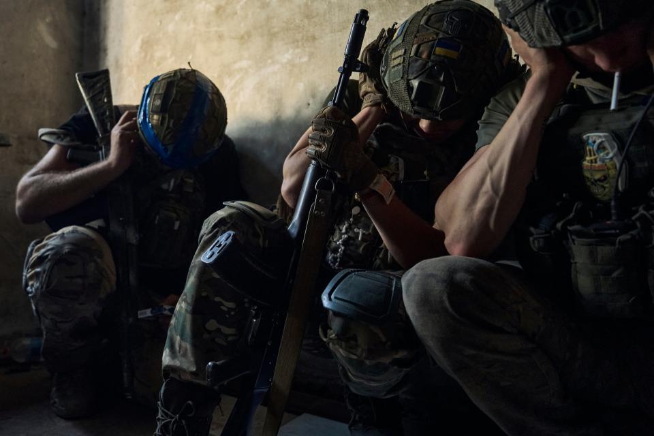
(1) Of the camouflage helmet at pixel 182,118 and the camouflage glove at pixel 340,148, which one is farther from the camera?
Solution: The camouflage helmet
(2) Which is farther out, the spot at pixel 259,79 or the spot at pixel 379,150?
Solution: The spot at pixel 259,79
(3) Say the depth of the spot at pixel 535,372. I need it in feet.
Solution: 4.8 feet
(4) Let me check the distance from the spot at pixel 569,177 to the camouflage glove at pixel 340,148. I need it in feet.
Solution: 1.5 feet
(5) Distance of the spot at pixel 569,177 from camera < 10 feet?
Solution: Yes
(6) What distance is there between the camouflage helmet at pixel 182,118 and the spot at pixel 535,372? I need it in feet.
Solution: 4.3 feet
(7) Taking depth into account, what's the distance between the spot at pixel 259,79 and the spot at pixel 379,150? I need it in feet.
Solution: 2.6 feet
